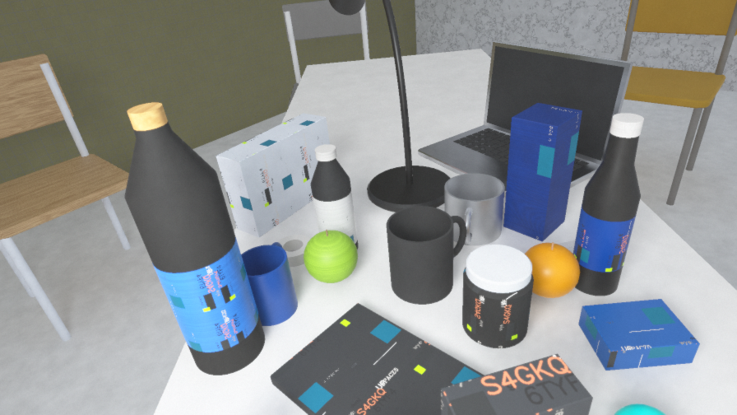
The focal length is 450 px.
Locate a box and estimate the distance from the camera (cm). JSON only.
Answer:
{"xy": [637, 334], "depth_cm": 48.6}

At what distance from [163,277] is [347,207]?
0.28 m

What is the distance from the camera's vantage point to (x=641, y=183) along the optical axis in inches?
83.03

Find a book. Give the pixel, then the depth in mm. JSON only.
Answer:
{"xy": [368, 370], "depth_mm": 500}

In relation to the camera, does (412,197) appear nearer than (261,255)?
No

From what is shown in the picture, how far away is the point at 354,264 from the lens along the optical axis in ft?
2.08

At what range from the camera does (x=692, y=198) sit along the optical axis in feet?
6.43

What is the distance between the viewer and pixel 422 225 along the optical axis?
633 millimetres

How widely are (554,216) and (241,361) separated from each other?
49.6 centimetres

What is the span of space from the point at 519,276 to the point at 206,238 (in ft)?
1.07

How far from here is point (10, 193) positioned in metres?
1.54

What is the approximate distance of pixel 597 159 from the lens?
862 millimetres

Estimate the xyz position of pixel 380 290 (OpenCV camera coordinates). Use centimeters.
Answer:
(1.7, 11.6, 63.1)

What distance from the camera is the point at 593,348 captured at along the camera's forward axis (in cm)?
51.1

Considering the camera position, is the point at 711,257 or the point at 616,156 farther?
the point at 711,257

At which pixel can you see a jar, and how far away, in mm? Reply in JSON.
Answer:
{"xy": [497, 296], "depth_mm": 482}

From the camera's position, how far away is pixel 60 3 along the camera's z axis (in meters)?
2.24

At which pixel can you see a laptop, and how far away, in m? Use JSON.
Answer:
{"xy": [530, 86], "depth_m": 0.944}

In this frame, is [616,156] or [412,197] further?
[412,197]

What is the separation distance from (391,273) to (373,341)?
105 mm

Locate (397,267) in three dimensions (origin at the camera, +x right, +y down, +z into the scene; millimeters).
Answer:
(38, 78, 585)
